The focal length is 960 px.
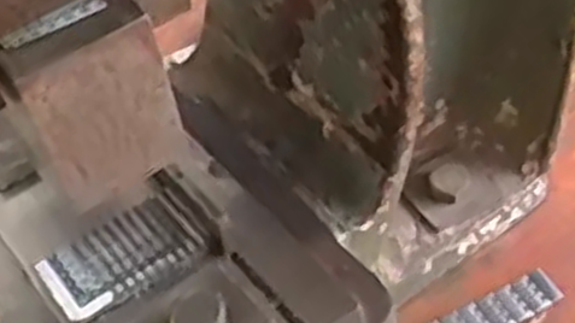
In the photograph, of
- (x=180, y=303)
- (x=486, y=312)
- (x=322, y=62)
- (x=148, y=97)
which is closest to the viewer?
(x=148, y=97)

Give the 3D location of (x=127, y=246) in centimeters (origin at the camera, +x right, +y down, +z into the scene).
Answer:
(-5.9, 3.1, 35.6)

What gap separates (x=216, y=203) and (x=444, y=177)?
0.441ft

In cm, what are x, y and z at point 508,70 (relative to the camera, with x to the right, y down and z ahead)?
(10.7, -4.4, 46.0)

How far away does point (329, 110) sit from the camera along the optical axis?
395 mm

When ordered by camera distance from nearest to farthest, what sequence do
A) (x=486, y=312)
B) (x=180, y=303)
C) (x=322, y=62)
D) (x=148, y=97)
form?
(x=148, y=97) → (x=180, y=303) → (x=322, y=62) → (x=486, y=312)

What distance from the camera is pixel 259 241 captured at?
35.4 cm

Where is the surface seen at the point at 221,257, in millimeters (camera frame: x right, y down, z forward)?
(-24, 35, 349)

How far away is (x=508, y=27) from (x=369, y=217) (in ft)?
0.422

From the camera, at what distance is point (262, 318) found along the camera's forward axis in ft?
1.078

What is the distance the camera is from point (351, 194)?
0.391m

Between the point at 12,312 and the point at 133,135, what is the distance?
8.9 cm

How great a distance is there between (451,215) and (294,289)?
132 millimetres

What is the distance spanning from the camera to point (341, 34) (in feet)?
1.206

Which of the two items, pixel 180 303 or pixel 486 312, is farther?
pixel 486 312

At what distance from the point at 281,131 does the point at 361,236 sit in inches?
2.37

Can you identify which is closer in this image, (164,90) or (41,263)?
(164,90)

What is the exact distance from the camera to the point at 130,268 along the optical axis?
0.349 meters

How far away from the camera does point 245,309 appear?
331 millimetres

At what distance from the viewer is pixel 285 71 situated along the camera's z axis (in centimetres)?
41.2

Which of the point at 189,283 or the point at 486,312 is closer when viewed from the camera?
the point at 189,283

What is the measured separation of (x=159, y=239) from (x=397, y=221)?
5.31 inches

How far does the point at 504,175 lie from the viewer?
0.461m
